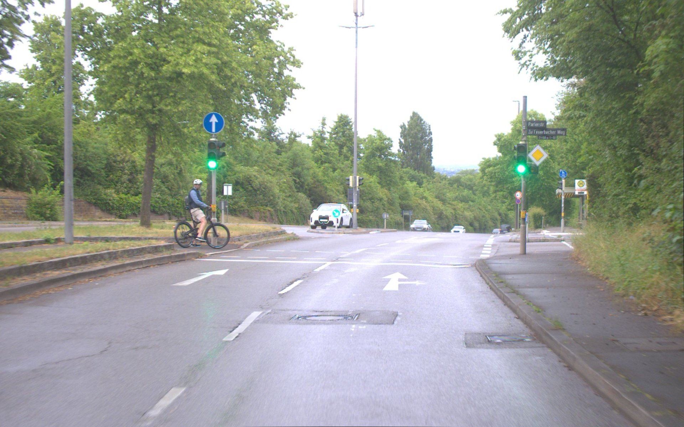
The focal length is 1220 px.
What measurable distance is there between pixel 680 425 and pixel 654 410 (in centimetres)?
55

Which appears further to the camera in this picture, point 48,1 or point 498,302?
point 498,302

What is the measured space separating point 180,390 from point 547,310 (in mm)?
6365

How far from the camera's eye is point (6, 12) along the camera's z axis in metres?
15.6

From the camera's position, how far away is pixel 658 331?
12.1 metres

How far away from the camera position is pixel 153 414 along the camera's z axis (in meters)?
8.19

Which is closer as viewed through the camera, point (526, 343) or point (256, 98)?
point (526, 343)

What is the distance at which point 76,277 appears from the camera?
1913 centimetres

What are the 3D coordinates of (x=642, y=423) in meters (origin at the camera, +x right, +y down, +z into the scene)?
(1.95, 1.37, 7.83)

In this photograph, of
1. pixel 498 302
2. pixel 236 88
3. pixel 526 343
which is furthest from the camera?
pixel 236 88

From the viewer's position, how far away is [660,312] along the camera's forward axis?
1369cm

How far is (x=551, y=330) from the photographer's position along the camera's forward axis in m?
12.8

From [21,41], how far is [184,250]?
13664 millimetres

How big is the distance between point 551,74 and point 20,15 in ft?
56.2

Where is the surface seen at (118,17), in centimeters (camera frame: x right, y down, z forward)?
(-657, -564, 3619)

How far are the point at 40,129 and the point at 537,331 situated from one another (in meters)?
51.0

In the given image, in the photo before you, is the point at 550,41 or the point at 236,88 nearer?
the point at 550,41

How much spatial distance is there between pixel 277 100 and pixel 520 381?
33419 mm

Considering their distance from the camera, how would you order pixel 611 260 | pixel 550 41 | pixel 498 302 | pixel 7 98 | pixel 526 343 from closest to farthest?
pixel 526 343, pixel 498 302, pixel 611 260, pixel 550 41, pixel 7 98

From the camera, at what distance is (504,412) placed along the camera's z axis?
843 centimetres

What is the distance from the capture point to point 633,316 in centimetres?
1347

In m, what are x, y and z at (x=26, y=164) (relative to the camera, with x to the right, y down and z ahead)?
(-15.78, -2.25, 61.38)

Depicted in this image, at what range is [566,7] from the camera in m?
26.8
